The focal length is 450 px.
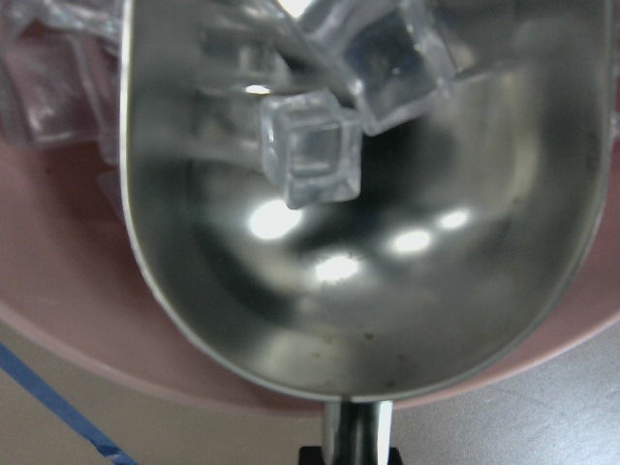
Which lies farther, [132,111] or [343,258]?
[343,258]

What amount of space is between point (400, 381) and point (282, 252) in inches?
1.67

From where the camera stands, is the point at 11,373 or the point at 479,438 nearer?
the point at 11,373

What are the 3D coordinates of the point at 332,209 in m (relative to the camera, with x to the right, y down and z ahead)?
(0.006, -0.006, 0.119)

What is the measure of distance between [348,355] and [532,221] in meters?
0.05

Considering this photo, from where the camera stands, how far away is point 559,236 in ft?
0.32

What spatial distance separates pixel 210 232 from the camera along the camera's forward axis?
11.0 centimetres

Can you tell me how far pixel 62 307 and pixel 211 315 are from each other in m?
0.03

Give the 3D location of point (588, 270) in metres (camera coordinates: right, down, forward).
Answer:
(0.081, 0.012, 0.131)

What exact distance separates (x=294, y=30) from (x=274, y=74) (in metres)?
0.01

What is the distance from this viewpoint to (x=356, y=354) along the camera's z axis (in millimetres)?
107

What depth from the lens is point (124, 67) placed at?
0.09 m

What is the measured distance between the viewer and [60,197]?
10.9 centimetres

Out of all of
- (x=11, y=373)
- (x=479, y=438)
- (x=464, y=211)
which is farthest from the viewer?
(x=479, y=438)

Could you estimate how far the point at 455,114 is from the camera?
0.369ft

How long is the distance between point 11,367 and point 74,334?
5.84 inches

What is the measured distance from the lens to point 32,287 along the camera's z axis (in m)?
0.09

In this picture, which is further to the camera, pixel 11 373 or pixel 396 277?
pixel 11 373

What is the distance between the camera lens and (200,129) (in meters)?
0.11

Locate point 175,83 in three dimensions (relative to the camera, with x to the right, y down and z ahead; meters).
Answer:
(-0.030, -0.033, 0.100)

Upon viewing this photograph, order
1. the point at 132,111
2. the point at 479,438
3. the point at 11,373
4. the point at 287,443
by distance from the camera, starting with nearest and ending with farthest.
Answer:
the point at 132,111, the point at 11,373, the point at 287,443, the point at 479,438

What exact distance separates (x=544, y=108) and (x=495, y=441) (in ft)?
0.90

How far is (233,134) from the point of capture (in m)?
0.11
